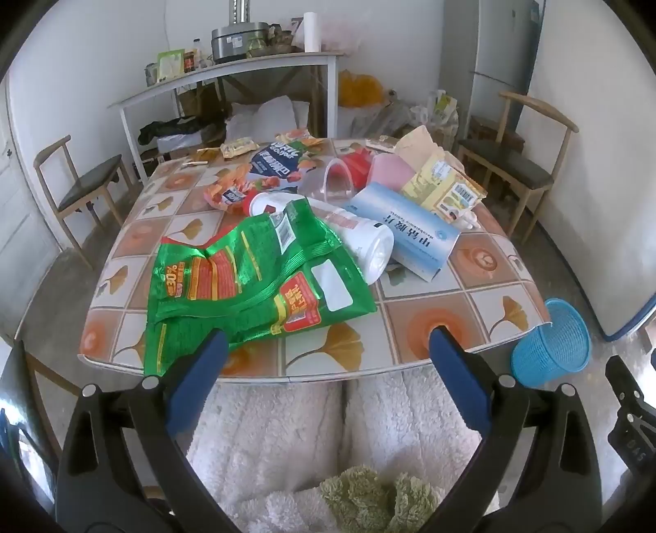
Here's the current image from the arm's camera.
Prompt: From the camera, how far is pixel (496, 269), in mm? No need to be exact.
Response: 279 mm

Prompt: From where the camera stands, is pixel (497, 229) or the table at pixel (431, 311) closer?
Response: the table at pixel (431, 311)

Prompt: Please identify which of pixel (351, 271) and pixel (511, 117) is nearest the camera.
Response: pixel (351, 271)

